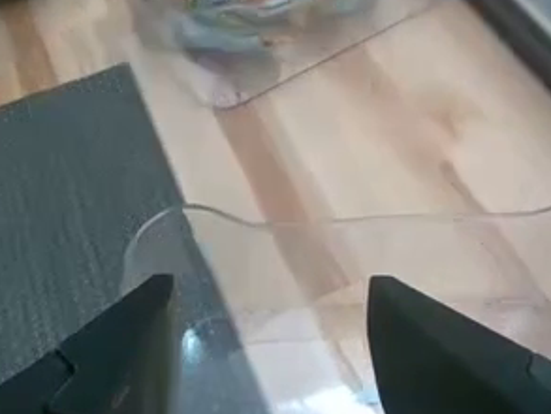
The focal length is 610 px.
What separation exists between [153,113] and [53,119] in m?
0.077

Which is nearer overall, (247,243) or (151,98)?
(247,243)

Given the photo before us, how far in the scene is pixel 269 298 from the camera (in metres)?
0.378

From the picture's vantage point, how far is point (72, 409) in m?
0.060

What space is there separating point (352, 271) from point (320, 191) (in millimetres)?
62

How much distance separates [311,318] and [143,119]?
195mm

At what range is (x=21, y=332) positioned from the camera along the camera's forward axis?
14.32 inches

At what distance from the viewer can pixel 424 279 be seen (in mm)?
385

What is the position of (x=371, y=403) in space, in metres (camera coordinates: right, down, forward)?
(0.052, 0.108, 0.346)

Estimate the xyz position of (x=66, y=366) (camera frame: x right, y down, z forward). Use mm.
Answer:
(-24, 18, 69)

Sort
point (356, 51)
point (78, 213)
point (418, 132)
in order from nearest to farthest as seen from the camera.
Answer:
point (78, 213), point (418, 132), point (356, 51)

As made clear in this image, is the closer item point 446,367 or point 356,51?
point 446,367

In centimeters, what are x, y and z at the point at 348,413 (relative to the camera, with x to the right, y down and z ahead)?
(3.9, 11.3, 34.4)

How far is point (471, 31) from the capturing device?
49.6 cm

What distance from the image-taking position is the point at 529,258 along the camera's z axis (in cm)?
39.4

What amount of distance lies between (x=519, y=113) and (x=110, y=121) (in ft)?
0.976

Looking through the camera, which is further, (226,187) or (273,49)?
(273,49)

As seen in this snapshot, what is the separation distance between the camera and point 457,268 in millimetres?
390

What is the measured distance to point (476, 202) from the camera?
415 millimetres

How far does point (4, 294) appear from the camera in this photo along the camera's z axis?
0.376m

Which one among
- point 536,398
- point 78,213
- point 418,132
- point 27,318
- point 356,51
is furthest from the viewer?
point 356,51

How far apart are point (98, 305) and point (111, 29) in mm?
247

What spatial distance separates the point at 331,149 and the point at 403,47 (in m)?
0.115
